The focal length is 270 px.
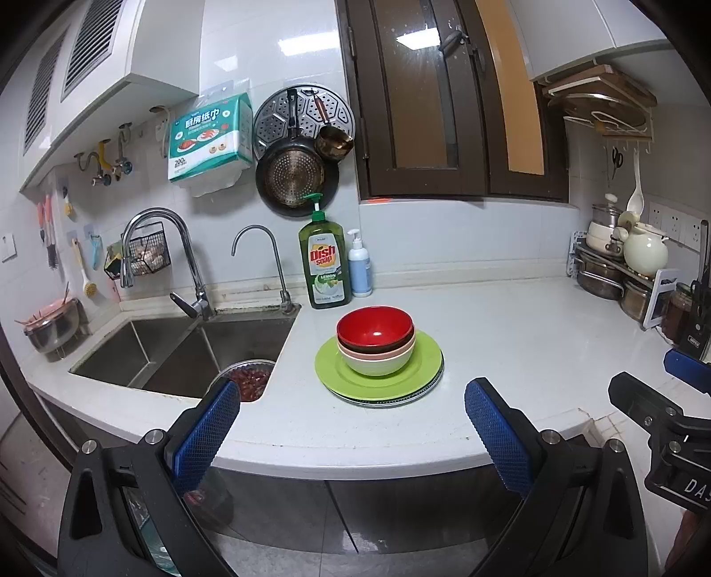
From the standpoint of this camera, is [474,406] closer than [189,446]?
No

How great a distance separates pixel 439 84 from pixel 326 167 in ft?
1.469

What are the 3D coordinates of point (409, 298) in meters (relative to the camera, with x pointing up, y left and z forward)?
(0.010, -0.156, 0.732)

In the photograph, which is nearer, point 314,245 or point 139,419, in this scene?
point 139,419

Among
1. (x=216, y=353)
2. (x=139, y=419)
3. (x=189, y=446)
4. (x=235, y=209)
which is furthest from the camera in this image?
(x=216, y=353)

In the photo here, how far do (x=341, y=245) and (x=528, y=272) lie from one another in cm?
61.2

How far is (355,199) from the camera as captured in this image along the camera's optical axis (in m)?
0.713

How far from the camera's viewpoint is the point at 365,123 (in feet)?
2.190

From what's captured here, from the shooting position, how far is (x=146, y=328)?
837mm

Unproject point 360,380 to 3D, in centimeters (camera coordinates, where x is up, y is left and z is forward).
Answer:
(-12.9, -1.3, 43.3)

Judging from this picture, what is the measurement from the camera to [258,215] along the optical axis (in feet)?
2.413

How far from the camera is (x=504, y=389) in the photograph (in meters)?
0.377

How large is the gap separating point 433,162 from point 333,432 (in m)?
0.746

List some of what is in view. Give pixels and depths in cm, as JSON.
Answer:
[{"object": "pump bottle", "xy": [359, 266], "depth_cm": 72.0}, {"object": "double sink", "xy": [178, 351], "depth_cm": 64.2}, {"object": "red bowl", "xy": [374, 327], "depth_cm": 47.8}, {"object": "green plate", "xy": [425, 362], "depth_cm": 44.7}, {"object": "white counter", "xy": [511, 337], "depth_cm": 50.3}]

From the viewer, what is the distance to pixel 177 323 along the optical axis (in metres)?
0.780

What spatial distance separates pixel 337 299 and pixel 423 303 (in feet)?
0.742

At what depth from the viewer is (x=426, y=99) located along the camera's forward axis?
2.044 feet

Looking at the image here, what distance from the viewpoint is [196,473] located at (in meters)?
0.066
